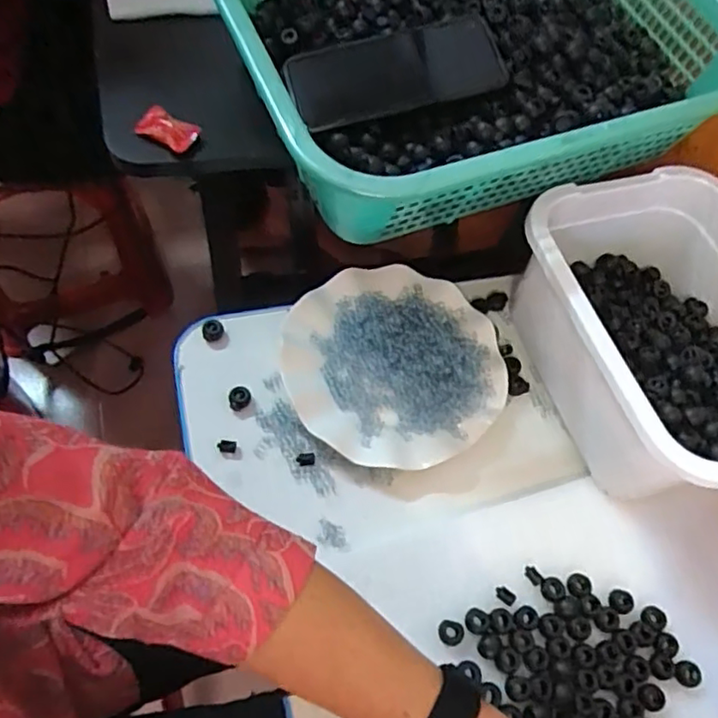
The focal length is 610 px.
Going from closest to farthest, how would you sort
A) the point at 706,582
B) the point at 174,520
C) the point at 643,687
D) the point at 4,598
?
the point at 4,598 → the point at 174,520 → the point at 643,687 → the point at 706,582

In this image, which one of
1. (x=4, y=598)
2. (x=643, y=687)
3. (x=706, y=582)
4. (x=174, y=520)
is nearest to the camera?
(x=4, y=598)

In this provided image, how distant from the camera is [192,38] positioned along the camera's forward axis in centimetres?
54.8

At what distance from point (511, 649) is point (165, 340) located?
103.3cm

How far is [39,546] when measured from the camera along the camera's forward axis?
0.856 feet

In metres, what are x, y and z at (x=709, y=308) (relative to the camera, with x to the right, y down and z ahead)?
(0.306, -0.044, 0.533)

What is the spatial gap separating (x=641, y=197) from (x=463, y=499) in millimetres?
291

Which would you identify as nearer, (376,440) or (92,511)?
(92,511)

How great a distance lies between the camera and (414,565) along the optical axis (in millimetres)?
448

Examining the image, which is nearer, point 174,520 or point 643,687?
point 174,520

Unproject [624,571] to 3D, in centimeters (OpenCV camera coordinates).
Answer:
(20.2, 16.2, 45.8)

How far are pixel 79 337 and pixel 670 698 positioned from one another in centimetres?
113.4

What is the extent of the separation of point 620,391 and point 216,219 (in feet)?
3.490

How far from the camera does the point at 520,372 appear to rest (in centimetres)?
53.5

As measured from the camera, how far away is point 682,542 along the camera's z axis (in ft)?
1.574

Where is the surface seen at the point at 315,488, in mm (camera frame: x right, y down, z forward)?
(-34, 102, 474)

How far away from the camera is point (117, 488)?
0.946ft

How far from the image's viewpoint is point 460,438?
1.594 ft

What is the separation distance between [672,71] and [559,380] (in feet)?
0.933

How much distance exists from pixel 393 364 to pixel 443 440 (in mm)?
77

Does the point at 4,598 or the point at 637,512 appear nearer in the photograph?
the point at 4,598

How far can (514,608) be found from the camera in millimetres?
435

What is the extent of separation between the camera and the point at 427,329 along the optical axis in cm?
52.1
